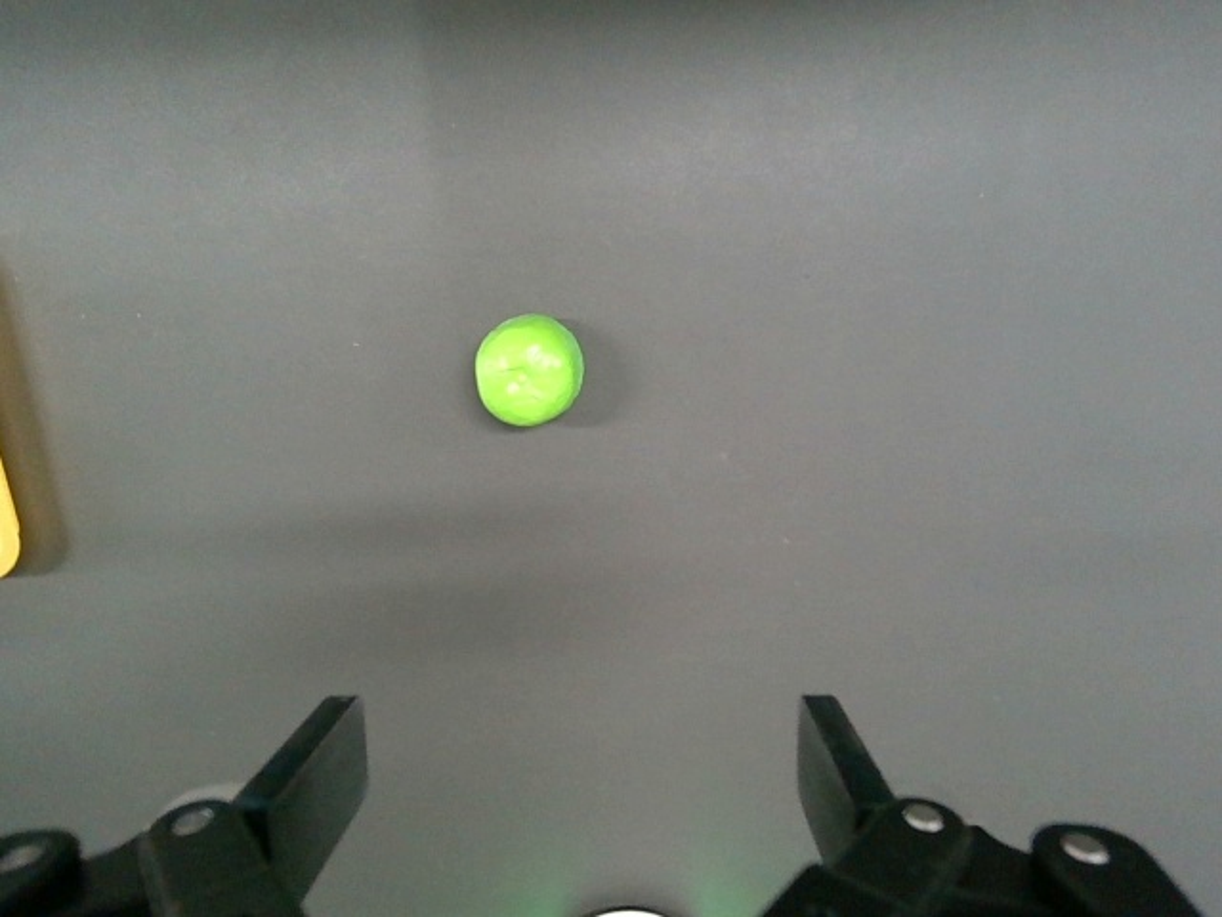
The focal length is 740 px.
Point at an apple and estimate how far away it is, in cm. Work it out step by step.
Pixel: (531, 371)
Edges: (523, 317), (536, 425)
Size in the image = √((536 − 523)² + (425 − 317)²) = 109 px
True size ≈ 7.4 cm
Distance from the camera = focal length × true size / size in the image = 740 × 7.4 / 109 = 50.2 cm
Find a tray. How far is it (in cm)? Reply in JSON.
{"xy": [6, 520], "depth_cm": 57.0}
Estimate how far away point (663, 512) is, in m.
0.583
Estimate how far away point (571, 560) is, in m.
0.593
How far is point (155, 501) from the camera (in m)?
0.585
